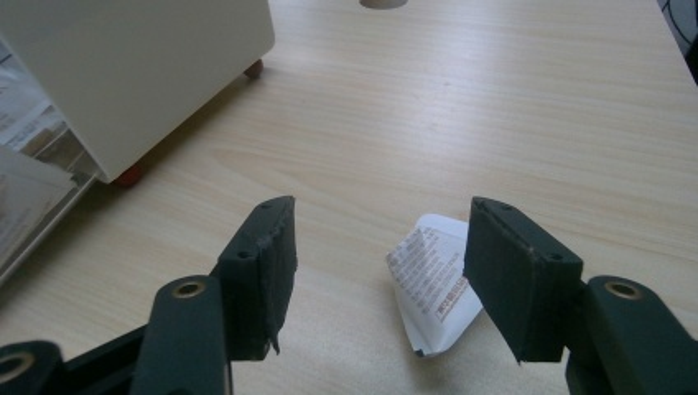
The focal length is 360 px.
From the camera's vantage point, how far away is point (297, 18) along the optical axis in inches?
13.30

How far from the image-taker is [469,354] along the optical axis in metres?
0.132

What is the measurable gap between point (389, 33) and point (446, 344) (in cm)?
27.1

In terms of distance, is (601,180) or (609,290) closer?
(609,290)

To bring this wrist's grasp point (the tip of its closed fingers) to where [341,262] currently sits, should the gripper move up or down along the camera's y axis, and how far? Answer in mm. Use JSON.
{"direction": "down", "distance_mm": 20}

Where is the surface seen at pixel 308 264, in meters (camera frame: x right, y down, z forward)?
(-0.017, 0.029, 0.160)

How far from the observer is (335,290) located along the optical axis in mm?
151

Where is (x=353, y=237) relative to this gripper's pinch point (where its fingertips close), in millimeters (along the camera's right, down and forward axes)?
(-6, 10, 56)

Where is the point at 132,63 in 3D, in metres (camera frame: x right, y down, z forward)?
(-0.102, -0.064, 0.167)

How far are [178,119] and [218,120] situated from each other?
3.5 centimetres

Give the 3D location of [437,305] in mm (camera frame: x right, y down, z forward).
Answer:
(32, 39, 129)

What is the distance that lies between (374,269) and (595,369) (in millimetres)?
99

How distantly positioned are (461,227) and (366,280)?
0.158 feet

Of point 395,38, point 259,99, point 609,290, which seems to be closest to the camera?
point 609,290

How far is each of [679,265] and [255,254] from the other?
0.593ft

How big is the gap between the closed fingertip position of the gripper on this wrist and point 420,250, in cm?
4.1

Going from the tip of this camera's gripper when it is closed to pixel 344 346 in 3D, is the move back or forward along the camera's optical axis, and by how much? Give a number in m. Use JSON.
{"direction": "forward", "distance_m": 0.024}

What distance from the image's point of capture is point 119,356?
6.2cm

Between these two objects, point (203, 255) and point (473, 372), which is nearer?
point (473, 372)

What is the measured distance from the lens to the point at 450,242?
0.150 meters

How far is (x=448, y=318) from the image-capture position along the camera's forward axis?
0.124m

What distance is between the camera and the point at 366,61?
0.914 feet

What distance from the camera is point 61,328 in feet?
0.474

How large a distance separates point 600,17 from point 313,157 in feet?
0.986

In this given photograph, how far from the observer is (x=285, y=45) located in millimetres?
303

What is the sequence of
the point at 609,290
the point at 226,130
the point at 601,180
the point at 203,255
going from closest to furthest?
the point at 609,290
the point at 203,255
the point at 601,180
the point at 226,130

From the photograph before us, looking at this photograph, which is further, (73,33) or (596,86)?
(596,86)
